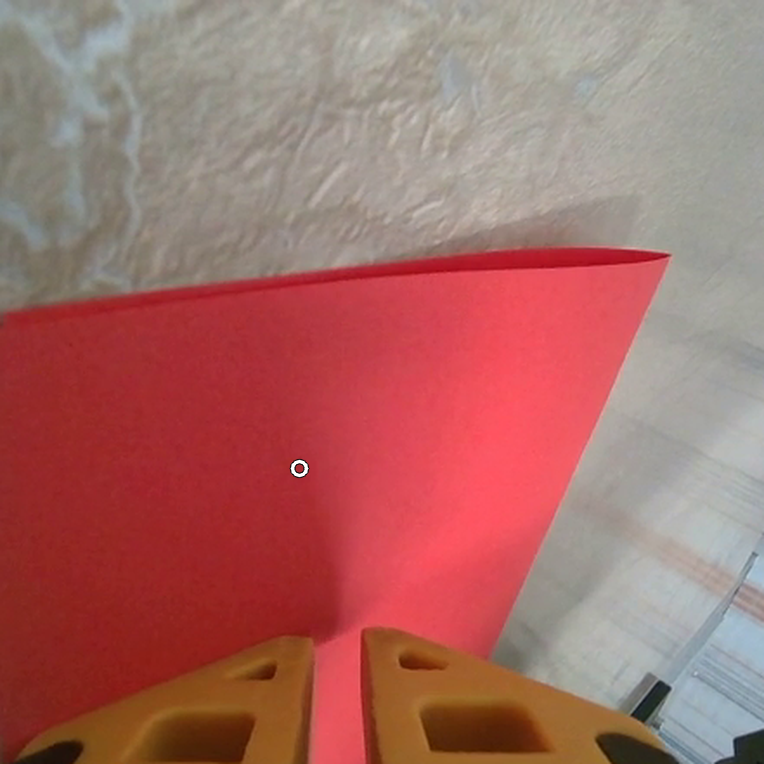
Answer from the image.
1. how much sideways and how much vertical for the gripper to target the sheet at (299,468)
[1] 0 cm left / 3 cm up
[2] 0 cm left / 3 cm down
1
